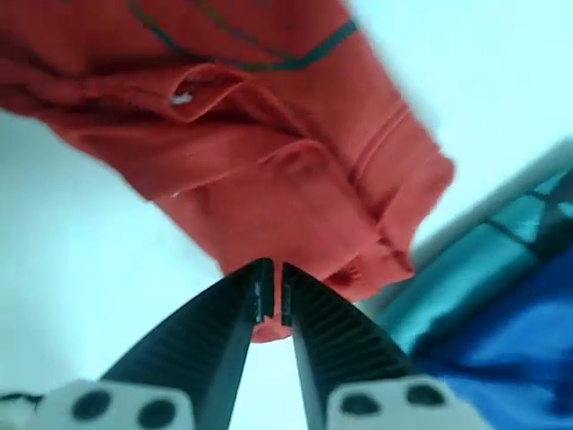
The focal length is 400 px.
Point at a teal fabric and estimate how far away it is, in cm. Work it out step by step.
Location: (530, 230)
Edges: (466, 234), (505, 289)
Size in pixels = sqrt((505 - 466)^2 + (289 - 234)^2) = 67 px
Physical size ≈ 2.8 cm
Distance from the camera = focal length * physical size / size in pixels = 400 * 2.8 / 67 = 16.7 cm
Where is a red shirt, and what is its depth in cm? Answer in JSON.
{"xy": [253, 116], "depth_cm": 16.6}
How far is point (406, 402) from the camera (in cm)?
7.4
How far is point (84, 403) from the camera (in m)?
0.07
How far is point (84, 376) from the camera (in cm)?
23.3
